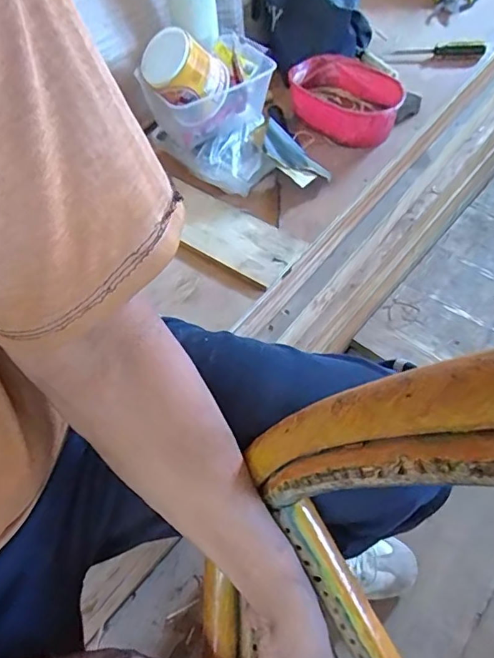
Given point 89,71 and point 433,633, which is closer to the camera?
point 89,71

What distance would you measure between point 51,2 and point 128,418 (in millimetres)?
195

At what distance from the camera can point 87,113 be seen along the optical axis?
21.2 cm

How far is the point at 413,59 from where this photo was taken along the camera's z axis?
2.968 ft

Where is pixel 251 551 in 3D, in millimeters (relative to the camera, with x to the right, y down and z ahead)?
(3, 146, 303)

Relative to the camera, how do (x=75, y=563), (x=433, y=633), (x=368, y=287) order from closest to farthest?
(x=75, y=563)
(x=433, y=633)
(x=368, y=287)

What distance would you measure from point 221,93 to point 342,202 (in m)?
0.218

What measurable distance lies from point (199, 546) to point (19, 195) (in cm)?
23.8

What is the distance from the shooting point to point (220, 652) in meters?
0.348

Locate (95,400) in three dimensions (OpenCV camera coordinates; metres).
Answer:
(-0.087, 0.041, 0.272)

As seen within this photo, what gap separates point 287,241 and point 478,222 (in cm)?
68.5

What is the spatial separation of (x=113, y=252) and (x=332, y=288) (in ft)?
1.733

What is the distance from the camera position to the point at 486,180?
115.9 centimetres

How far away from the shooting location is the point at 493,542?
2.244 feet

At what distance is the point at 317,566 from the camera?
12.73 inches

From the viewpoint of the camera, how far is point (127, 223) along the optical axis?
0.786ft

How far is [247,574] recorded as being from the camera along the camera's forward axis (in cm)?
30.9

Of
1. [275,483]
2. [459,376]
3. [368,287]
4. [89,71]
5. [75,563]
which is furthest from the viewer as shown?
[368,287]

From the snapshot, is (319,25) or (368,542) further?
(319,25)

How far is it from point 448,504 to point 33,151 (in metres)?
0.725

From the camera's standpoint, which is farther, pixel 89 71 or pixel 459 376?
pixel 89 71

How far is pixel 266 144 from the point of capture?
688mm

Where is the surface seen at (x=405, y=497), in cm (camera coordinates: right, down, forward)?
(11.0, 11.7, 32.3)
